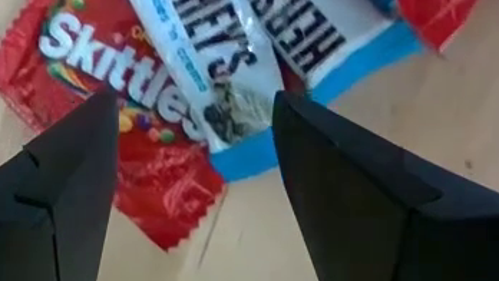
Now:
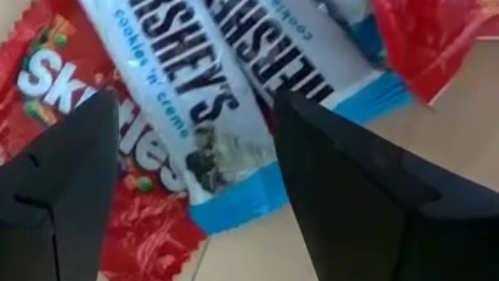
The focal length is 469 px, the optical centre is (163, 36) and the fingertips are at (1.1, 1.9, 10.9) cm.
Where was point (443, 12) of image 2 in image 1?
out of view
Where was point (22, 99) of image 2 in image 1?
[45, 62]
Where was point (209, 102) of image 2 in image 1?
[227, 58]
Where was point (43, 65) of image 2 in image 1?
[62, 28]
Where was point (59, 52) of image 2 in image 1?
[77, 15]
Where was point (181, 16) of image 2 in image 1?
out of view
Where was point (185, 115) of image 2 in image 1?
[203, 70]
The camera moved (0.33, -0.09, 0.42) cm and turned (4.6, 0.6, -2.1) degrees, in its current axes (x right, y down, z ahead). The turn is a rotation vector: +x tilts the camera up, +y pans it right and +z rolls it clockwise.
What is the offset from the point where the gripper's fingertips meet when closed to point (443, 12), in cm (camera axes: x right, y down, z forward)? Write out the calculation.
Same point in image 1: out of view, so can't triangulate
Depth by eye ≈ 10.2 cm
Right of the camera = (x − centre x) × depth / focal length = (443 − 163) × 10.2 / 469 = 6.1 cm
Down from the camera = (y − centre y) × depth / focal length = (12 − 36) × 10.2 / 469 = -0.5 cm
From the fingertips = (right, down, depth) − fingertips = (6.1, -0.5, 10.2) − (1.1, 1.9, 10.9) = (5.0, -2.4, -0.7) cm
Between the fingers? no
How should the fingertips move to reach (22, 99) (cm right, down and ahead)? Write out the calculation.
Same point in image 1: (45, 62)
Lens distortion: small
With the camera's turn undone = (45, 62) rotated by (-4.6, -0.6, 2.1) degrees = (37, 96)
Disparity in x = 37 − 22 = 15 px
Pixels from centre = 37 − 163 = -126 px
Depth = (focal length × move right − pixels from centre × move ahead) / disparity = (469 × 0.33 − (-126) × 0.42) / 15 = (154.77 − (-52.92)) / 15 = 207.69 / 15 = 13.8 cm
Right of the camera = (x − centre x) × depth / focal length = (22 − 163) × 13.8 / 469 = -4.1 cm
Down from the camera = (y − centre y) × depth / focal length = (99 − 36) × 13.8 / 469 = 1.9 cm
From the fingertips = (right, down, depth) − fingertips = (-4.1, 1.9, 13.8) − (1.1, 1.9, 10.9) = (-5.2, 0.0, 2.9) cm
Between the fingers? no
